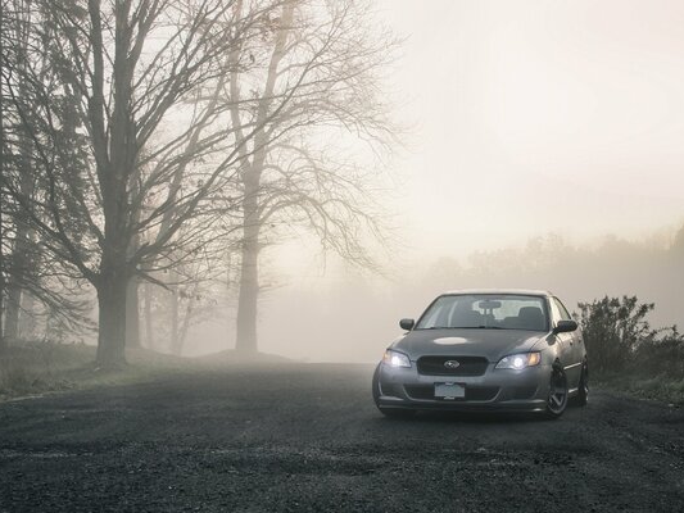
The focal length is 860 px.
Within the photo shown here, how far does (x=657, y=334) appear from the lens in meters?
17.8

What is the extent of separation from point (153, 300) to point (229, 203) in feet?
144

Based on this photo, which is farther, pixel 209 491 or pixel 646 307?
pixel 646 307

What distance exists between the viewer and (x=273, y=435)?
9.46 meters

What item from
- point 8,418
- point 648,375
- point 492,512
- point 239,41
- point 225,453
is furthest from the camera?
point 239,41

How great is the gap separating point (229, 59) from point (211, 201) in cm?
339

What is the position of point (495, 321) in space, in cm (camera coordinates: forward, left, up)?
(1156, -209, -88)

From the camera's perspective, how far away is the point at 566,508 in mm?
5884

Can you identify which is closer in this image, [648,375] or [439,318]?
[439,318]

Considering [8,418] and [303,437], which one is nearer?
[303,437]

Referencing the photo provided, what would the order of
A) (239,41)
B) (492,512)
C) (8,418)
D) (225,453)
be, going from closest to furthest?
(492,512) < (225,453) < (8,418) < (239,41)

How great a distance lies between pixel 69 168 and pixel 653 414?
14733 millimetres

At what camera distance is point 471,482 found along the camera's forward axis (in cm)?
673

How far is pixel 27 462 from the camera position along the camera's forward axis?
7.82 metres

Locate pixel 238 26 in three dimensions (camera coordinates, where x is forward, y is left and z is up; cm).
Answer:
(1956, 237, 526)

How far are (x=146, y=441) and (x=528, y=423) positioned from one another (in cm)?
447

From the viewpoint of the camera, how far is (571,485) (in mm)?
6650

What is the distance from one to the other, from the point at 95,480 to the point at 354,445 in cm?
273

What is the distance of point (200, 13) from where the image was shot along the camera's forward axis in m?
19.3

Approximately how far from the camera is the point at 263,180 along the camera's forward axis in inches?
1304

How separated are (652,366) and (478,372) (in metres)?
8.07

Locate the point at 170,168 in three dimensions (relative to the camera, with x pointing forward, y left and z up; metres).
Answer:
(20.59, 4.12, 2.11)

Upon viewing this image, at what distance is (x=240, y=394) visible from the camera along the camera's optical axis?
14.3m
